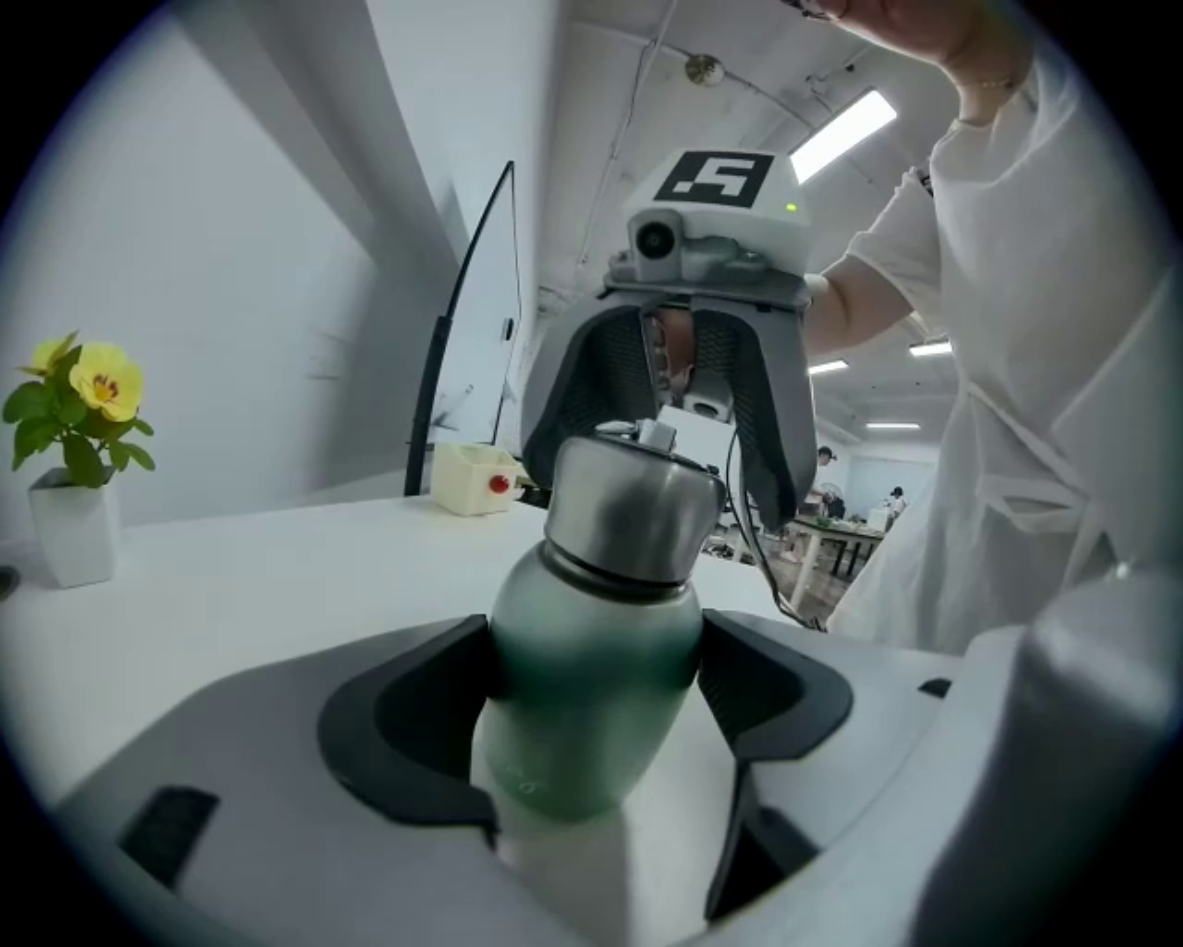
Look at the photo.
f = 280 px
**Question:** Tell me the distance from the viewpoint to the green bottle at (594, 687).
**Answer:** roughly 7.1 centimeters

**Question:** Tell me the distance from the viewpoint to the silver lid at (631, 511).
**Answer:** roughly 7.7 centimeters

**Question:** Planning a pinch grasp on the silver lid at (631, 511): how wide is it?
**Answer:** roughly 5.0 centimeters

